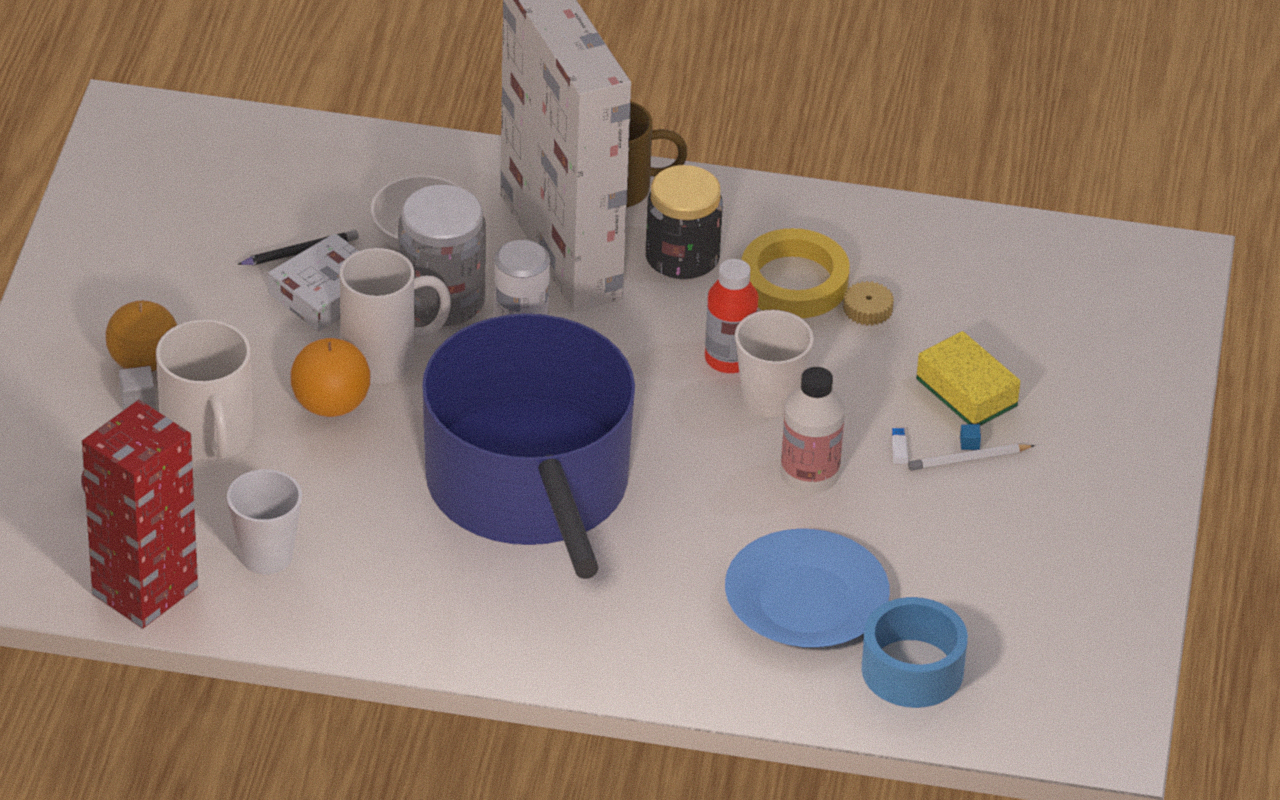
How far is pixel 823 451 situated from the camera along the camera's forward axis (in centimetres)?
454.9

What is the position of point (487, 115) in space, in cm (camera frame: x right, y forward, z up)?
(-19.2, 605.1, 35.8)

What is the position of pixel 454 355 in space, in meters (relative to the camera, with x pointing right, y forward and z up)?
(-0.176, 4.575, 0.042)

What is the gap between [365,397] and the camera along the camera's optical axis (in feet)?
15.295

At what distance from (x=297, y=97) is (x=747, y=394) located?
1.559 m

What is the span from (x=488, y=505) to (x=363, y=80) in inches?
66.50

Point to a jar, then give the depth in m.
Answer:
[445,250], 4.666 m

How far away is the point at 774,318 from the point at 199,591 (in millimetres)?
625

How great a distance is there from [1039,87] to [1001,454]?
157.5 cm

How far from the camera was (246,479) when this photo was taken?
4.468 m

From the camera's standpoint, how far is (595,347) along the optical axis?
4.580 m

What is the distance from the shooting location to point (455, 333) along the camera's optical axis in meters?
4.563

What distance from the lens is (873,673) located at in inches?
172.62

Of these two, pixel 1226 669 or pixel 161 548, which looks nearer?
pixel 161 548

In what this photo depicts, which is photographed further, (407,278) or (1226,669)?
(1226,669)

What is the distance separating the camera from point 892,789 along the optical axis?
5248 mm

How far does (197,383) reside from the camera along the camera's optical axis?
4519 millimetres

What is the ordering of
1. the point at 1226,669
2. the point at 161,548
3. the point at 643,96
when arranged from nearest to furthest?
the point at 161,548, the point at 1226,669, the point at 643,96

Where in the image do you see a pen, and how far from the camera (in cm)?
(293, 249), 480.0 cm
